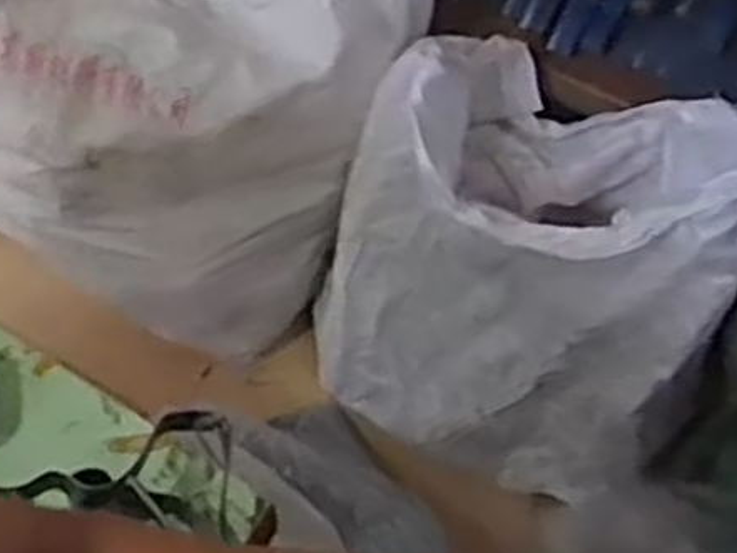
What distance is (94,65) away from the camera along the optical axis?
1.57m

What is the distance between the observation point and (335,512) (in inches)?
58.38

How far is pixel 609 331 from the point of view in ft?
5.49

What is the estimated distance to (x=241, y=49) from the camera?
1530 mm

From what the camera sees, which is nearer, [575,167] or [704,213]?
[704,213]

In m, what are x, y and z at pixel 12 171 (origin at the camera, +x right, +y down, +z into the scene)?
(-0.491, -0.146, 1.673)

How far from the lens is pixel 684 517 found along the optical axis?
5.561 feet

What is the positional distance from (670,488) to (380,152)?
0.58m

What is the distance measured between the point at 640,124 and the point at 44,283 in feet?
2.98

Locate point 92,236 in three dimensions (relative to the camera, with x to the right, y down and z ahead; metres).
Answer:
(-0.388, -0.057, 1.723)

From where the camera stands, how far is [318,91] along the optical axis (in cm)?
153.9

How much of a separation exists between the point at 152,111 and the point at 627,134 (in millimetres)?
596

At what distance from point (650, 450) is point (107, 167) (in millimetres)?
805

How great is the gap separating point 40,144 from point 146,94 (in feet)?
0.55

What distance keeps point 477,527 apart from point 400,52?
664 mm

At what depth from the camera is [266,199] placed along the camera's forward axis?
1713 mm

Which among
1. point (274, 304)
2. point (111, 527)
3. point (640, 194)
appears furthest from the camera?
point (274, 304)

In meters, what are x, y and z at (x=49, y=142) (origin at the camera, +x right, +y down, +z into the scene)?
(-0.421, -0.177, 1.607)

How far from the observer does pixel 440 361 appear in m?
1.73

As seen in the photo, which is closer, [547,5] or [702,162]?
[702,162]

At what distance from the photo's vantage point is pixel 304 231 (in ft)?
5.81

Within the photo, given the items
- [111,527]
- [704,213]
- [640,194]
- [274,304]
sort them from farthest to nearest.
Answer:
[274,304] > [640,194] > [704,213] > [111,527]
